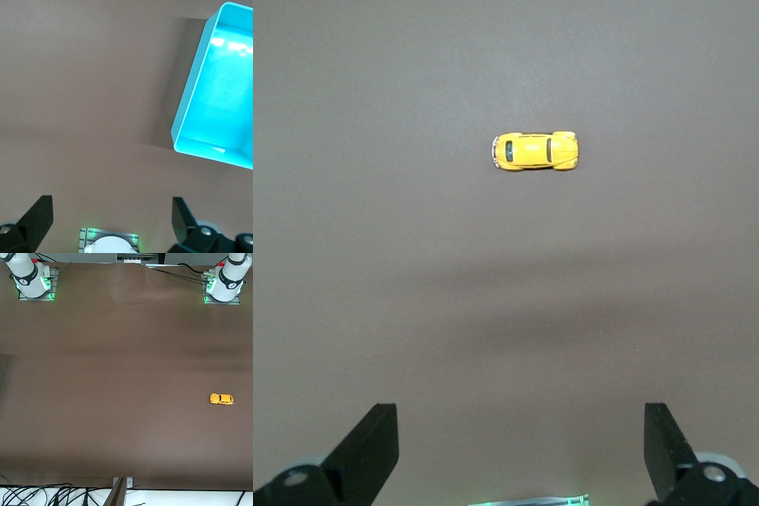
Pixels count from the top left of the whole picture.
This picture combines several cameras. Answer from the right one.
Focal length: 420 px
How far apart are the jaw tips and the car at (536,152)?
15.8 in.
